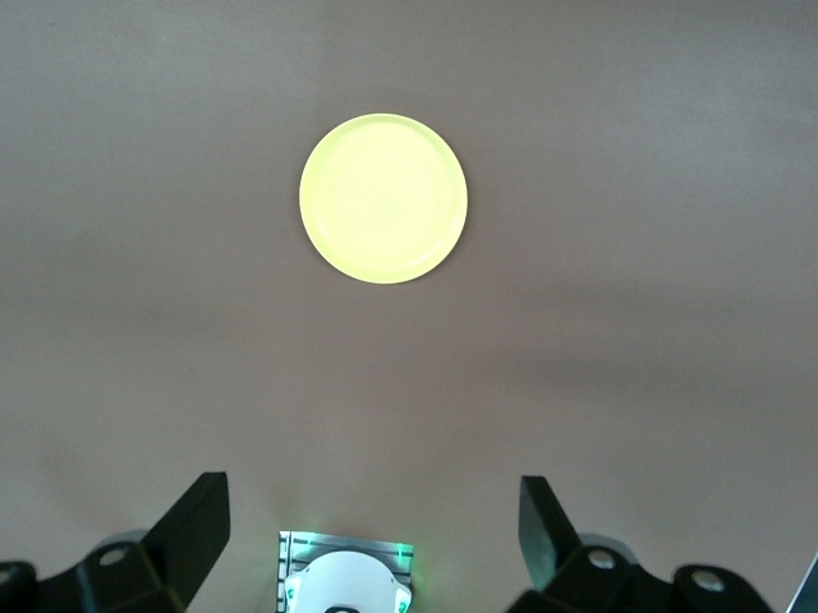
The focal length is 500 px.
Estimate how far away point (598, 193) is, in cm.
55.9
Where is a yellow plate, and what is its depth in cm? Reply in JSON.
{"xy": [385, 198], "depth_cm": 56.1}
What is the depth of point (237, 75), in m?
0.53
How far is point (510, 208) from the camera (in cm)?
56.6
